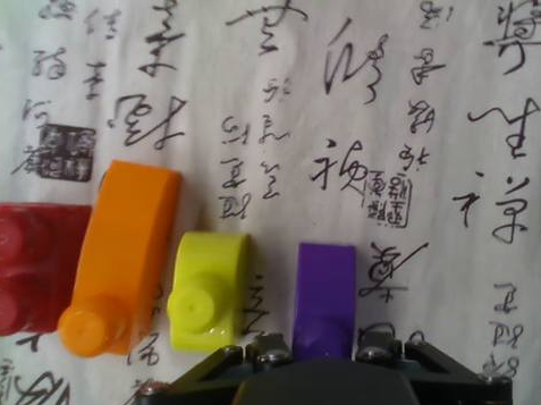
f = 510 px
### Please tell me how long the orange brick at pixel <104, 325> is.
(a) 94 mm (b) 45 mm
(a) 94 mm

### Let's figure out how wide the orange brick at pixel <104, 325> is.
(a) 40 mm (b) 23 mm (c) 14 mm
(a) 40 mm

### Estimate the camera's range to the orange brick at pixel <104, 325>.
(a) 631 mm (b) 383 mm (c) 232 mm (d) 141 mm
(c) 232 mm

